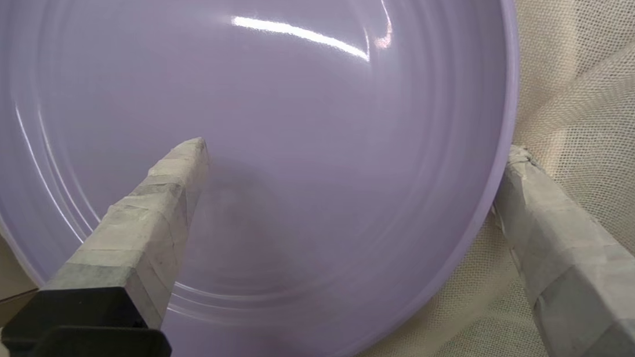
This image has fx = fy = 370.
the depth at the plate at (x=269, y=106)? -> Maybe 12.8 centimetres.
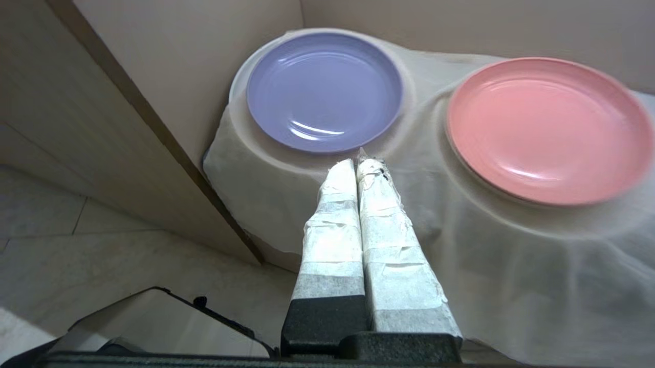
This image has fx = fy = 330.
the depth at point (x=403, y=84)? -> Maybe 42.0 centimetres.
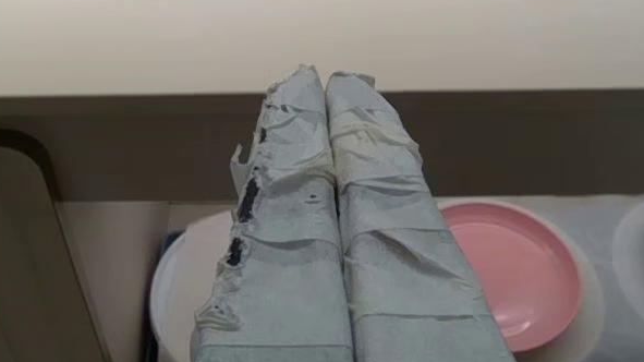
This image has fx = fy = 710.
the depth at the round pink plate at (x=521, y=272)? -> Maybe 84.5 centimetres.
